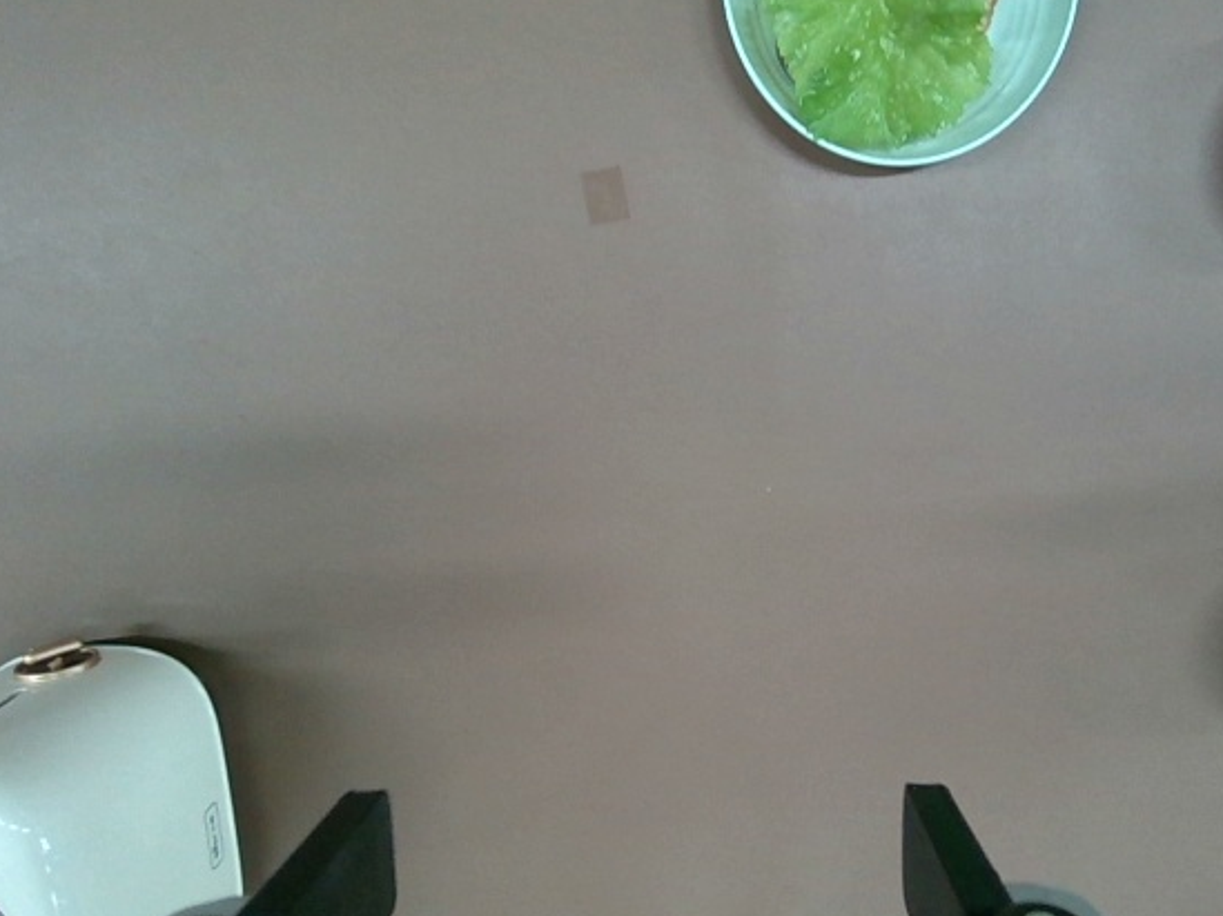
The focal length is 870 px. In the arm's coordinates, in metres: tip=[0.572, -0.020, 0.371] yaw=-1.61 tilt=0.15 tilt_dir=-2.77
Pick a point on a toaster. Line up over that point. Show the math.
Toaster: pixel (112, 841)
Going straight down, the gripper lands at: (652, 442)
Offset right in the image ~ -0.271 m
Offset up in the image ~ -0.165 m
Image right, in the arm's axes = (cos(yaw), sin(yaw)) = (cos(-1.61), sin(-1.61)) = (-0.039, -0.999)
Image up, in the arm's axes = (-sin(yaw), cos(yaw)) = (0.999, -0.039)
Move = offset right * image right + offset up * image up = -0.271 * (-0.039, -0.999) + (-0.165) * (0.999, -0.039) = (-0.154, 0.277) m
Goal = tip + move = (0.572, -0.020) + (-0.154, 0.277) = (0.418, 0.257) m
Distance to move = sqrt((-0.154)**2 + 0.277**2) = 0.317 m
Already lined up (within 0.02 m)? 0.317 >= 0.02, so no
